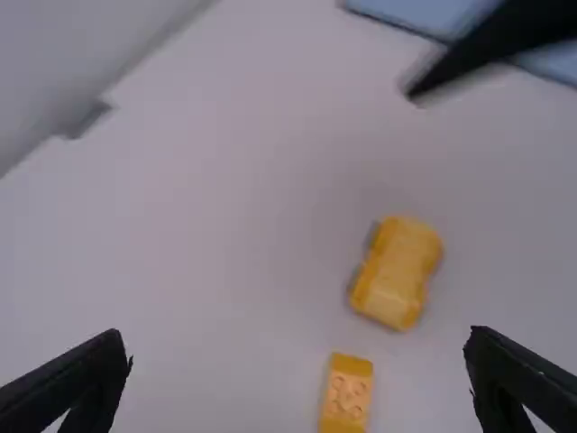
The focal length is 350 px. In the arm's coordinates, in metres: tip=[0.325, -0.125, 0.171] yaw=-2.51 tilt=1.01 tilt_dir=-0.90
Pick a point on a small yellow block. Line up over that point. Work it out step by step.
Small yellow block: pixel (349, 382)
Spot straight below the gripper: (316, 403)
Offset right in the image ≈ 0.025 m
Offset up in the image ≈ 0.012 m
Image right, in the arm's axes = (cos(yaw), sin(yaw)) = (cos(-2.51), sin(-2.51)) = (-0.807, -0.590)
Image up, in the arm's axes = (-sin(yaw), cos(yaw)) = (0.590, -0.807)
Move = offset right × image right + offset up × image up = 0.025 × (-0.807, -0.590) + 0.012 × (0.590, -0.807) = (-0.013, -0.024) m
Target = tip + move = (0.325, -0.125) + (-0.013, -0.024) = (0.312, -0.149) m
Length of the move = √((-0.013)² + (-0.024)²) = 0.027 m
Lined up already (within 0.02 m)? 0.027 ≥ 0.02, so no
